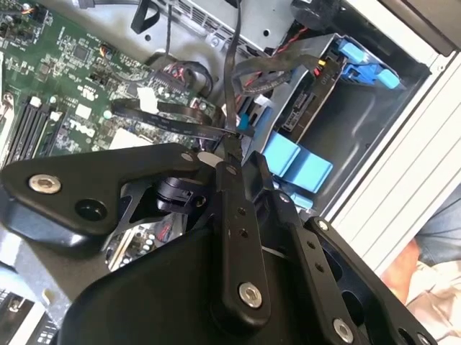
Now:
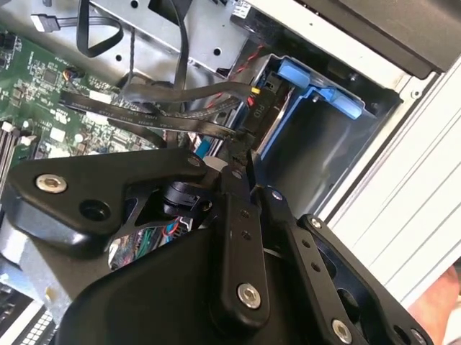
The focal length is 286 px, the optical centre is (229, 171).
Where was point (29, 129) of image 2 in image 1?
[55, 105]
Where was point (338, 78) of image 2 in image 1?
[384, 55]
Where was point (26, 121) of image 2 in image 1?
[53, 97]
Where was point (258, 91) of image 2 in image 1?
[323, 63]
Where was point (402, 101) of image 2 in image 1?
[430, 73]
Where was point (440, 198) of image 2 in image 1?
[415, 170]
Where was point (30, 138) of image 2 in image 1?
[59, 114]
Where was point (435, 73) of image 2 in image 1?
[455, 52]
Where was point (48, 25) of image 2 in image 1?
[84, 2]
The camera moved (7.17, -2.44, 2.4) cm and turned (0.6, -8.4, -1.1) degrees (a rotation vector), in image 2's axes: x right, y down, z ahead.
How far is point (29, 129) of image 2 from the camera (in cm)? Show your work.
In image 1: (55, 105)
Lens distortion: small
Without the rotation = (55, 105) rotated by (-0.6, 8.4, 1.1) degrees = (110, 110)
Shift in x = 110 - 29 = 81 px
Pixels from centre = 110 - 229 = -119 px
Depth = (focal length * move right - pixels from centre * move ahead) / shift = (286 * 7.17 - (-119) * 2.4) / 81 = (2050.62 - (-285.6)) / 81 = 2336.22 / 81 = 28.8 cm
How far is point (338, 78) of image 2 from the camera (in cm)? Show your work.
In image 1: (384, 55)
Lens distortion: small
Without the rotation = (384, 55) rotated by (-0.6, 8.4, 1.1) degrees = (445, 51)
Shift in x = 445 - 338 = 107 px
Pixels from centre = 445 - 229 = 216 px
Depth = (focal length * move right - pixels from centre * move ahead) / shift = (286 * 7.17 - 216 * 2.4) / 107 = (2050.62 - 518.4) / 107 = 1532.22 / 107 = 14.3 cm
